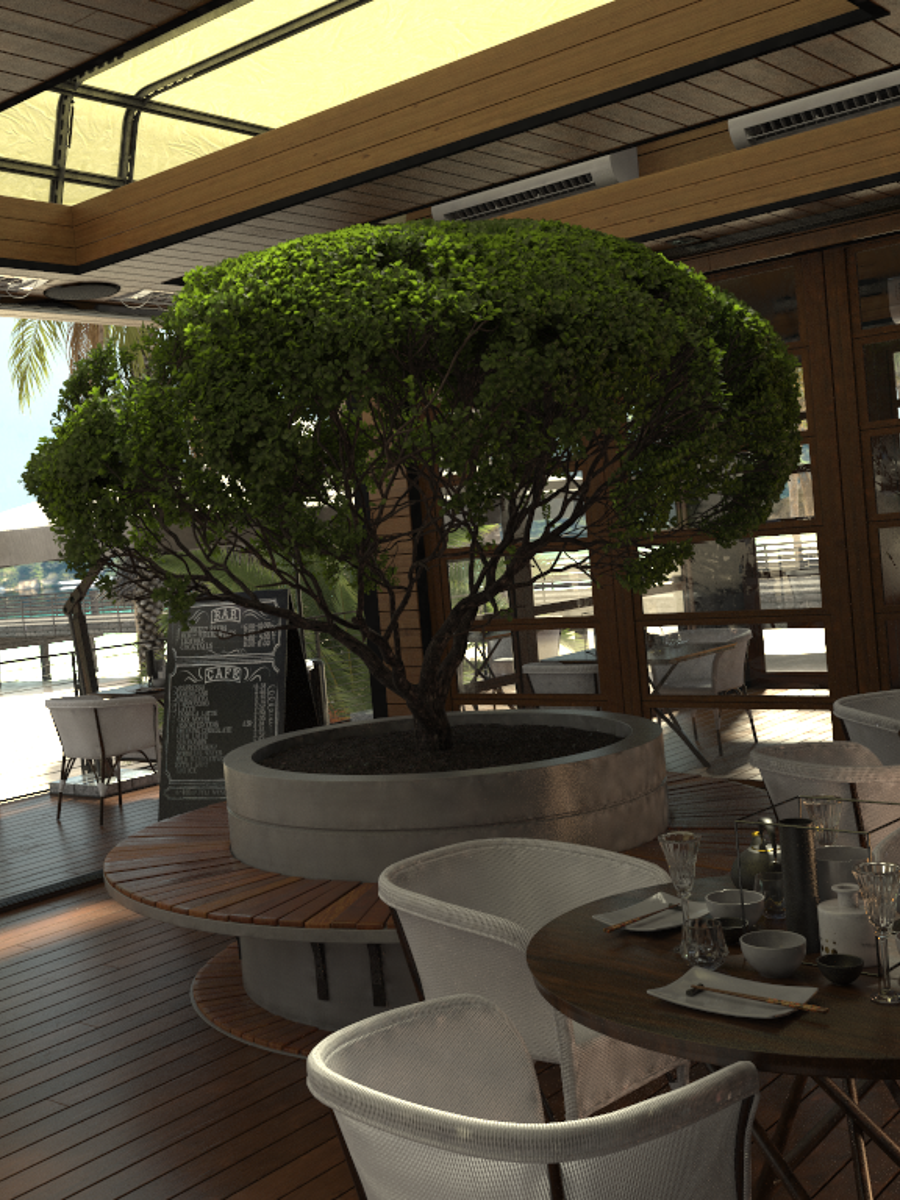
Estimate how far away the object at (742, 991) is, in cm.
241.1
